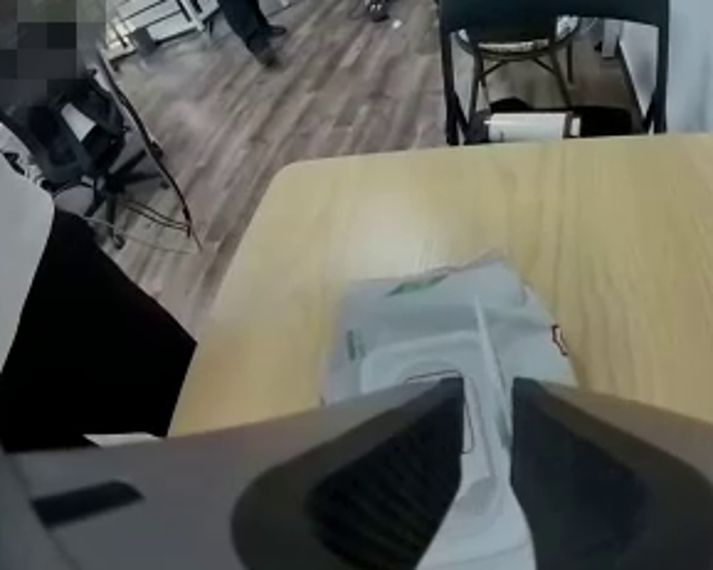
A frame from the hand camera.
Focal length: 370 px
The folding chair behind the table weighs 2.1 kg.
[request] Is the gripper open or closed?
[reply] The gripper is partly open, with a gap between its two jaws.
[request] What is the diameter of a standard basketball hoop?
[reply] About 46 cm (18 inches)
[request] how far apart the point at 492,292 and the point at 627,82
Measure in m.
[reply] 1.584 meters
[request] In three-dimensional space, how far apart are the point at 709,371 and the pack near 430,312? Measure in m.
[reply] 0.161 meters
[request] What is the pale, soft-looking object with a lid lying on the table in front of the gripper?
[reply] It looks like a pack of wipes.
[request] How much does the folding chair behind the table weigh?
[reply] 2.1 kg
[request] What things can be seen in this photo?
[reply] Gripper jaws, a pale pack, a wooden table, chairs, cables, a wood-look floor, part of a person's legs
